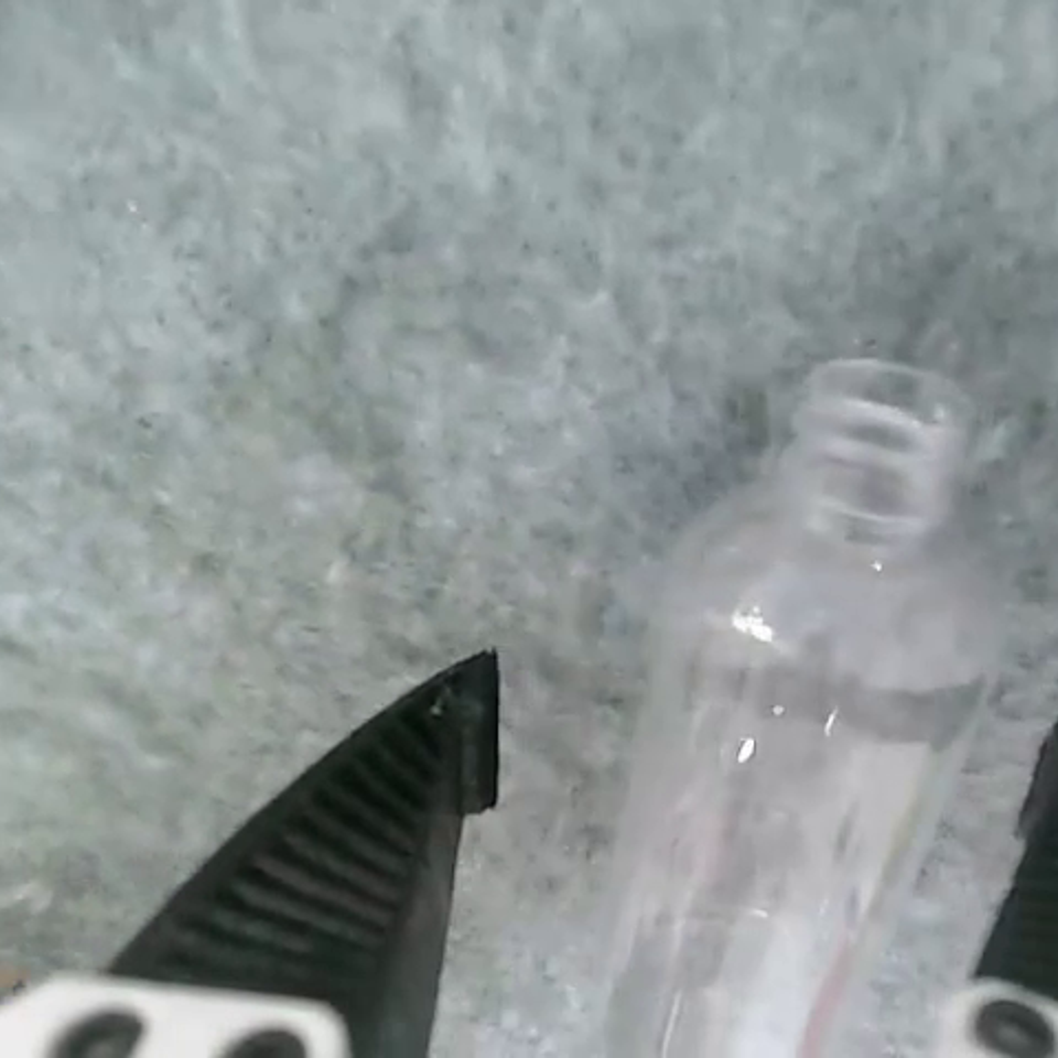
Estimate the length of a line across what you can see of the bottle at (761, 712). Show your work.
True size ~ 4.9 cm
Edges: (651, 692), (965, 749)
Size in pixels = sqrt((965 - 651)**2 + (749 - 692)**2) = 319 px
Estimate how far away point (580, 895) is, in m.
0.185
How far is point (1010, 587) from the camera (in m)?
0.142
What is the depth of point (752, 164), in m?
0.119
